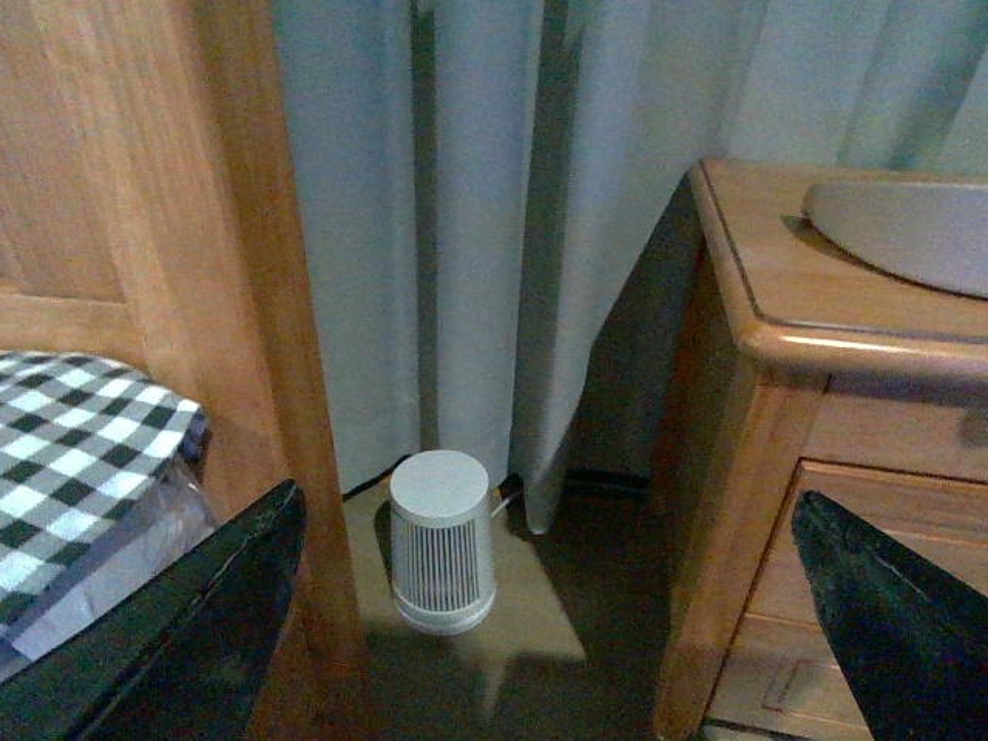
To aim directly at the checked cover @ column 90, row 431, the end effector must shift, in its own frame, down.
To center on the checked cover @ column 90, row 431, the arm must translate left.
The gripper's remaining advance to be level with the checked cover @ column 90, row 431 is 13.9 cm.
